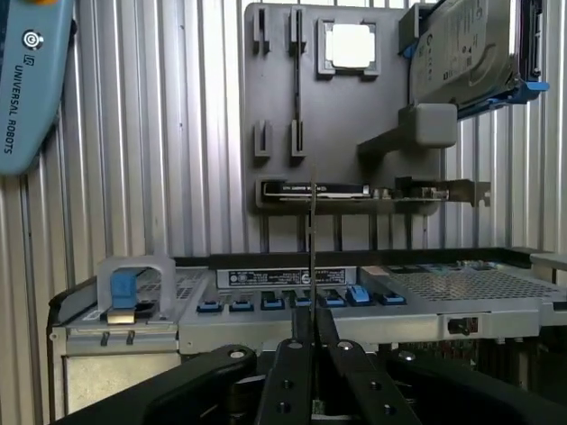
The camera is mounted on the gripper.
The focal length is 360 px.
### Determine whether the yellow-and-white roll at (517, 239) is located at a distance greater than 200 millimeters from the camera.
I can't tell, because I don't see any yellow-and-white roll.

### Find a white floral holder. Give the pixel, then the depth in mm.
I don't see the white floral holder anywhere in the frame.

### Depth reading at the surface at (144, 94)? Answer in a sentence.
Along the camera's viewing axis, the surface at (144, 94) is 362 millimeters out.

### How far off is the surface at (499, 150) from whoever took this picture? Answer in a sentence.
From the look of it, the surface at (499, 150) is 400 millimeters from the camera.

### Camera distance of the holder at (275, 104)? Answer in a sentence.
The depth at the holder at (275, 104) is 366 millimeters.

